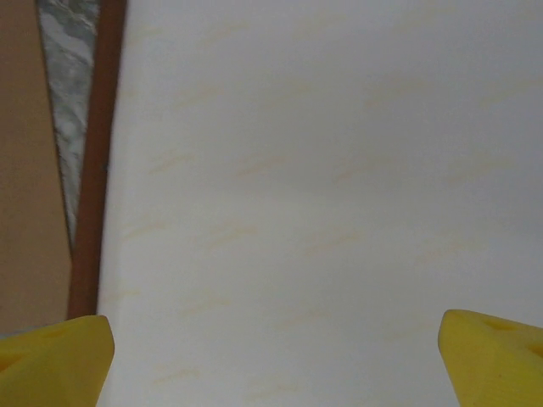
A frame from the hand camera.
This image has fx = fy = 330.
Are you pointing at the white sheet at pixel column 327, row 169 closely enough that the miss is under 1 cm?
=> no
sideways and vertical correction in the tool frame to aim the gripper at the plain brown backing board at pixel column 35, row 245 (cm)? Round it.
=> left 17 cm, then down 5 cm
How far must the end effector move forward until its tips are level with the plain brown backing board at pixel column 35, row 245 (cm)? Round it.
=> ~13 cm
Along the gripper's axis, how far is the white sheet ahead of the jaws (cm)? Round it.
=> ~11 cm
